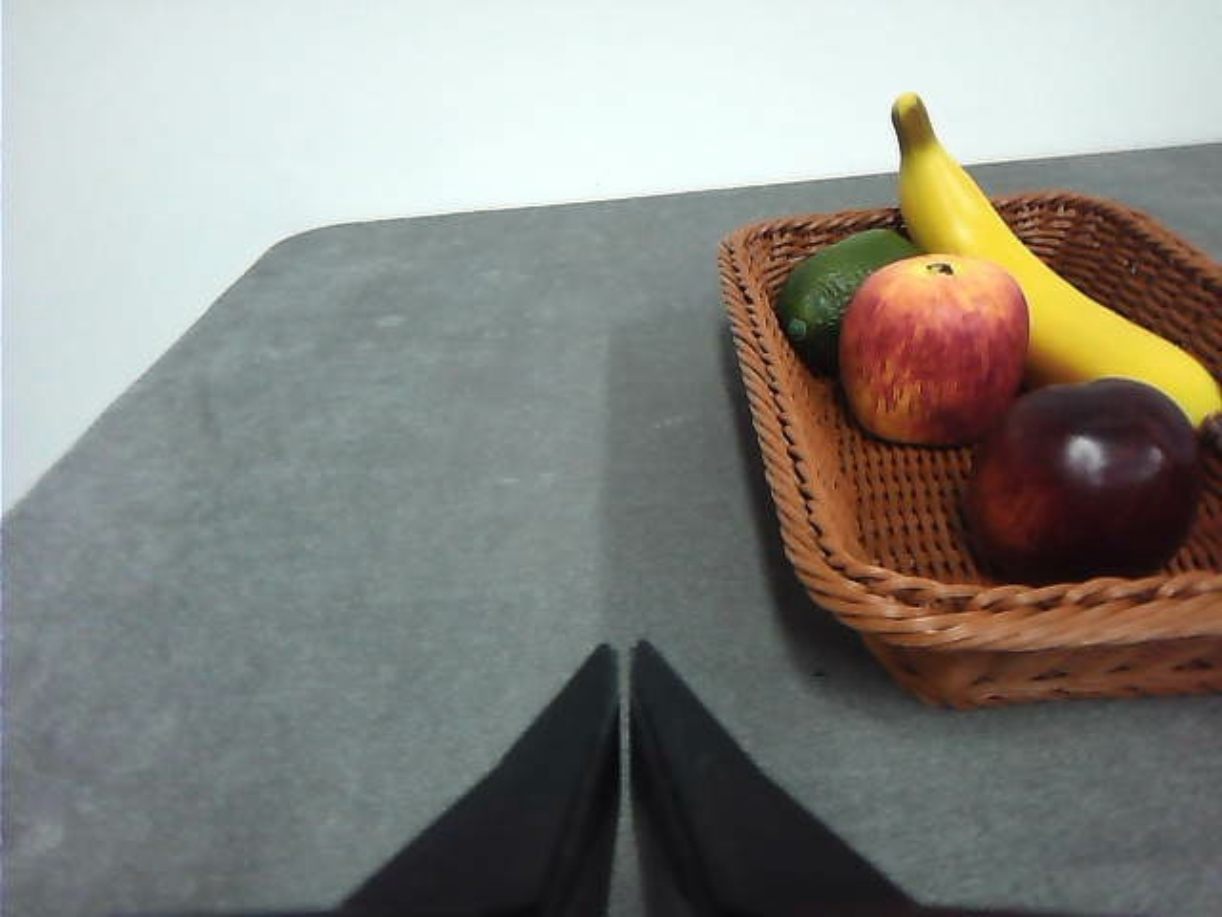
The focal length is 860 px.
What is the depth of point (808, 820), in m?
0.08
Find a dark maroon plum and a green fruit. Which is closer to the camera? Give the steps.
Dark maroon plum: at (1085, 478), depth ≈ 24.0 cm
Green fruit: at (837, 287), depth ≈ 37.2 cm
Compare the depths: 24.0 < 37.2
Closer: dark maroon plum
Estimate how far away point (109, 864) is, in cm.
23.2
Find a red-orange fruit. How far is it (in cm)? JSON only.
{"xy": [930, 348], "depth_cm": 31.1}
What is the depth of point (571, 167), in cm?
68.4
